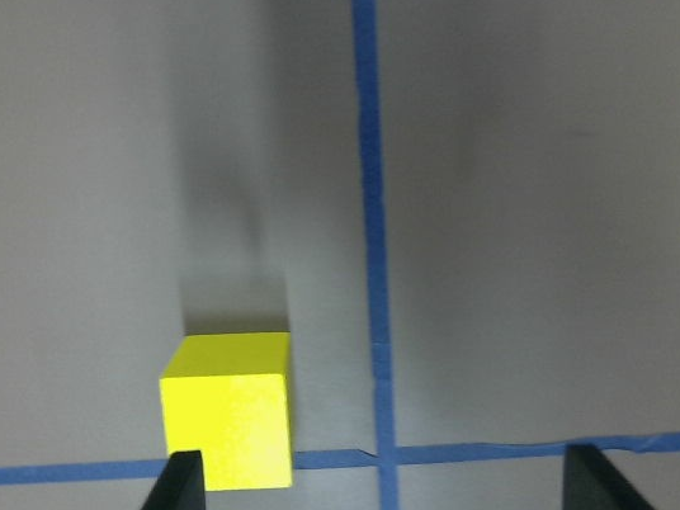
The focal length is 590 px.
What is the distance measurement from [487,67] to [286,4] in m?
0.092

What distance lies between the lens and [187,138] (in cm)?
26.2

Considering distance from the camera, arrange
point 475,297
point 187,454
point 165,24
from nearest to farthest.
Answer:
point 187,454, point 165,24, point 475,297

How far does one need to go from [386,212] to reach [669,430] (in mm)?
182

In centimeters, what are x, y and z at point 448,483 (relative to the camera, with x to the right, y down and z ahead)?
(5.5, 11.7, 30.1)

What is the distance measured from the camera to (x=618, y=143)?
266 mm

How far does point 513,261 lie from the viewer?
0.277 m

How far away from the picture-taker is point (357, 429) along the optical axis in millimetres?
294

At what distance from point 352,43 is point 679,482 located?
273 millimetres

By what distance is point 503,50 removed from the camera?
0.257 meters

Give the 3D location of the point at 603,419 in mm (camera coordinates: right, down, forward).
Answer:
(131, 82, 295)

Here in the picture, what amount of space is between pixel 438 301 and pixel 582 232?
7.4cm

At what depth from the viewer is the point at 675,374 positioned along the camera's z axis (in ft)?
0.956

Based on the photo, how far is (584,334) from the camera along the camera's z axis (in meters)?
0.286

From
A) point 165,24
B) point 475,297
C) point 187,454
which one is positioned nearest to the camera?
point 187,454

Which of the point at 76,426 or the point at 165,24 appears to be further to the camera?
the point at 76,426

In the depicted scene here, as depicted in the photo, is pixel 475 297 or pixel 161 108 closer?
pixel 161 108

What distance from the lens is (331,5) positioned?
0.823 feet

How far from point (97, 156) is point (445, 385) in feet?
0.641

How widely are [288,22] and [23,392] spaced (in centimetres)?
21.6

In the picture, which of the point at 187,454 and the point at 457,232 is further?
the point at 457,232

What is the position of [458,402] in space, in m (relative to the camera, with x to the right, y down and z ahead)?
(0.059, 0.073, 0.292)

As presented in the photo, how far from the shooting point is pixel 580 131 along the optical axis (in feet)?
0.869
